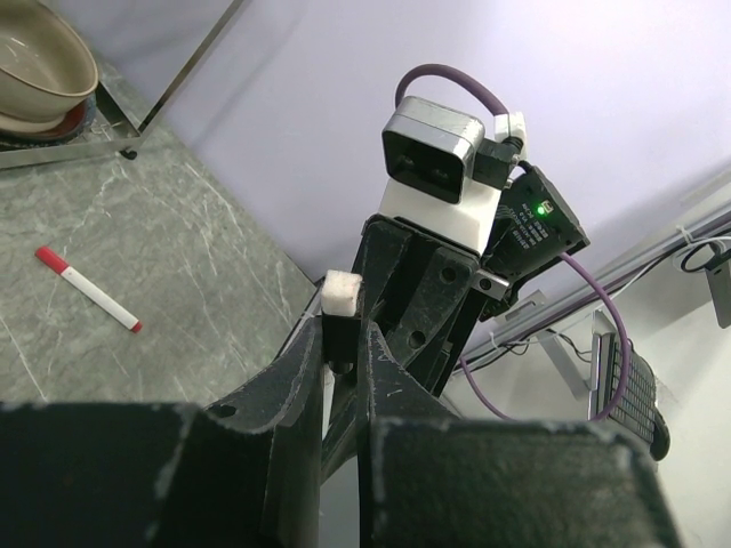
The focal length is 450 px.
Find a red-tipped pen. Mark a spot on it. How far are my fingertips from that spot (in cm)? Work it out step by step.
Where the fingertips would meet: pixel (346, 330), depth ≈ 14.9 cm
Red-tipped pen: pixel (88, 289), depth ≈ 45.5 cm
Ahead = object depth − fingertip depth = 45.5 − 14.9 = 30.6 cm
Right of the fingertips ≈ -27.7 cm
Down from the fingertips ≈ -0.5 cm
Distance = √(ahead² + right² + down²) = √(30.6² + (-27.7)² + (-0.5)²) = 41.3 cm
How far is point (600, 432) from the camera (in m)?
0.034
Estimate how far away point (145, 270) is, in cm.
53.9
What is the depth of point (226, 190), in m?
0.784
